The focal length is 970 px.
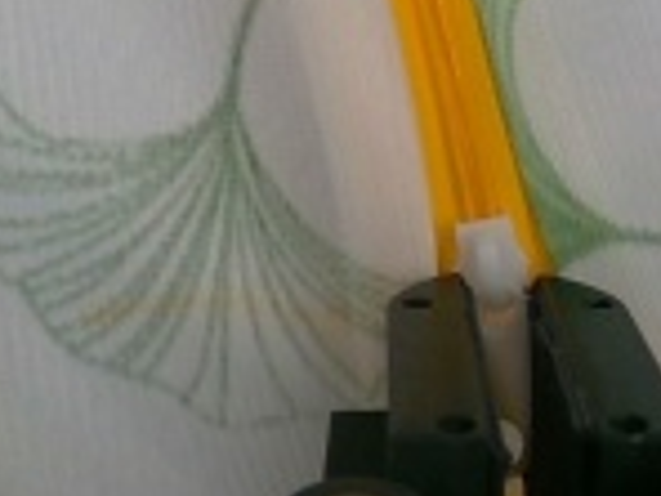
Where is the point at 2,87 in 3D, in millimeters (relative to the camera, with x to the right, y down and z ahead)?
(-39, -19, 122)

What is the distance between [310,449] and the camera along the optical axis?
0.388 ft

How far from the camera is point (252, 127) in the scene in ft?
0.41

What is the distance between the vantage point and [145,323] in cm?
12.4

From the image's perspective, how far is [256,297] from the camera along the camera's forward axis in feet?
0.41

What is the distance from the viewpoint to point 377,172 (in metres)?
0.12

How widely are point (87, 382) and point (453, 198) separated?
0.168 ft

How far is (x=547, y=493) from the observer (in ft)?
0.28

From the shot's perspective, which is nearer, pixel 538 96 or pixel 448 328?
pixel 448 328

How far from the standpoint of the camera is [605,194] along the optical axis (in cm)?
12.6

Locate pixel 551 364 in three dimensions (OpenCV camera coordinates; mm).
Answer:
(20, 10, 86)

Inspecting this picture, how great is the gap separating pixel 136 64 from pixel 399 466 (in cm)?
7.0

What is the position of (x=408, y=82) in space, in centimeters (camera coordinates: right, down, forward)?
(1.0, -2.1, 12.7)

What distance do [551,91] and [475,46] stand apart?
0.038 ft

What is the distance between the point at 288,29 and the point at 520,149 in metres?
0.03

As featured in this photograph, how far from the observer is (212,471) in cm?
12.7

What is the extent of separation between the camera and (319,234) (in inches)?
5.01

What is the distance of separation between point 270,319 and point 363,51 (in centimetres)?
3.7
